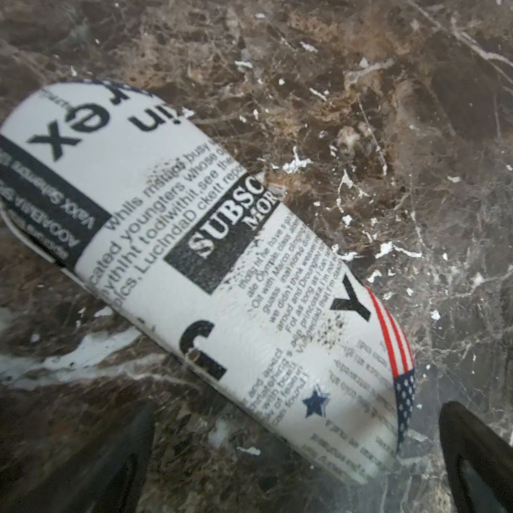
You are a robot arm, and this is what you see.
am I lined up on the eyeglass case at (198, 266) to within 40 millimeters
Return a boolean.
False
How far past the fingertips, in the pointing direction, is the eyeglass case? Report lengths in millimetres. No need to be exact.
8 millimeters.
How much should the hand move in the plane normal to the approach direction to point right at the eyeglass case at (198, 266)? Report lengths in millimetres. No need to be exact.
27 millimeters to the left, then 49 millimeters up.
